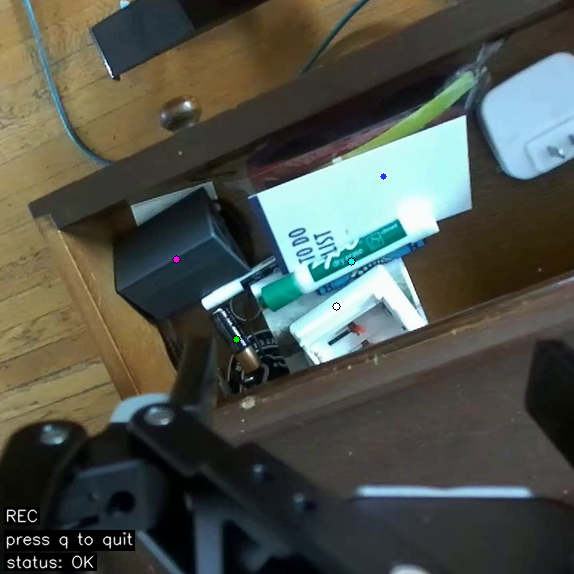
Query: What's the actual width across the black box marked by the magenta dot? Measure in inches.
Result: 3.2
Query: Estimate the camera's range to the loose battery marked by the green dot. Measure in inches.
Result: 15.5
